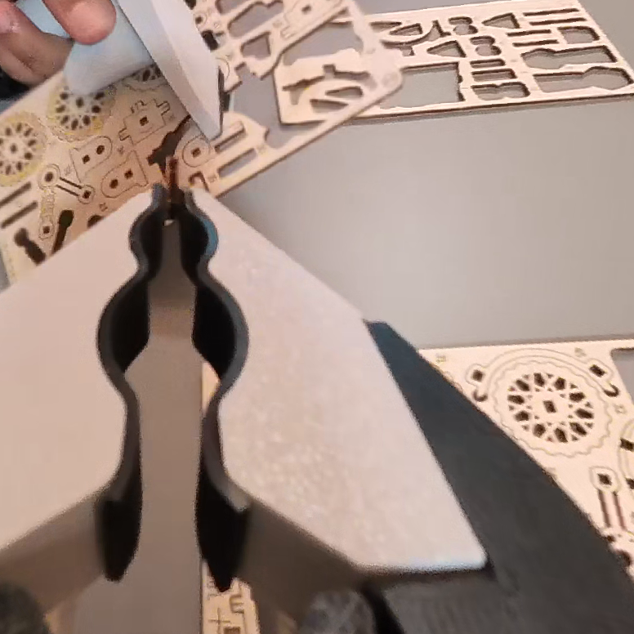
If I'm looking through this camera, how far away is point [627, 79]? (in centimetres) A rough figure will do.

~34 centimetres

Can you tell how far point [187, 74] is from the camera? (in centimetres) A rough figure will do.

~22 centimetres

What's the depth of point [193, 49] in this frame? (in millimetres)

~226 millimetres

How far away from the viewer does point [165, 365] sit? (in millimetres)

~234 millimetres

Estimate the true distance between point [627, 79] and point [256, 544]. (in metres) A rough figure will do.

~0.33 metres

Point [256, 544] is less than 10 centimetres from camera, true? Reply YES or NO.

YES

